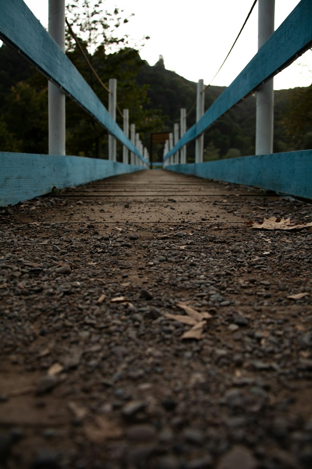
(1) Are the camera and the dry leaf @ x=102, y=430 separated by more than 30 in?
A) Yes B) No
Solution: B) No
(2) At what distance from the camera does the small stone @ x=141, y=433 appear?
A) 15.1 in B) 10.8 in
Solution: A) 15.1 in
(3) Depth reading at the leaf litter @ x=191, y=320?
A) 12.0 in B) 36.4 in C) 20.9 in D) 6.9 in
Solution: C) 20.9 in
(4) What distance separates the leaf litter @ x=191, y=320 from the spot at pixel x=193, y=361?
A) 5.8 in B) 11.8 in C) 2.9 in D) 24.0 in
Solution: C) 2.9 in
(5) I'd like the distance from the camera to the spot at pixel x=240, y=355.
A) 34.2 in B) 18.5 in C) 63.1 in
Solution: B) 18.5 in
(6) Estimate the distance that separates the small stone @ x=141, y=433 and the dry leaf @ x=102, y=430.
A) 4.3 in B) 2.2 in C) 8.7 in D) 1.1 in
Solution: D) 1.1 in
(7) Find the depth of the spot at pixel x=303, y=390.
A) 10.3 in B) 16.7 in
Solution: B) 16.7 in
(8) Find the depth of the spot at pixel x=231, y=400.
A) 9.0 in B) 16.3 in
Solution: B) 16.3 in
